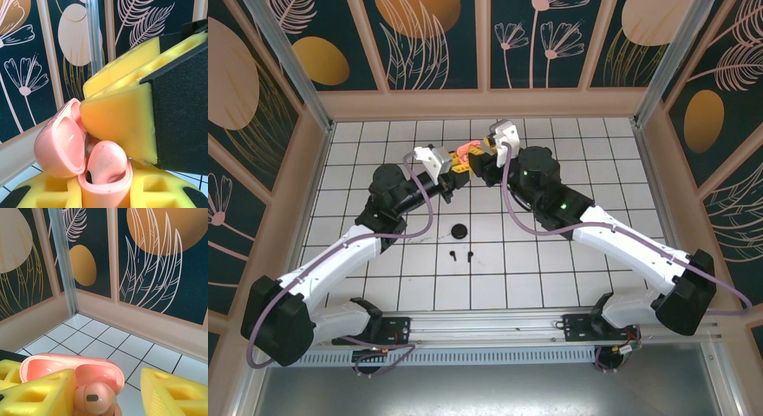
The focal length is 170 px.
The photo places the surface at (13,61) at a depth of 52 cm.
Of the open coral-pink charging case at pixel (105,197) and the surface at (22,78), the shallower in depth is the open coral-pink charging case at pixel (105,197).
The camera depth at the surface at (132,60) is 12 cm.
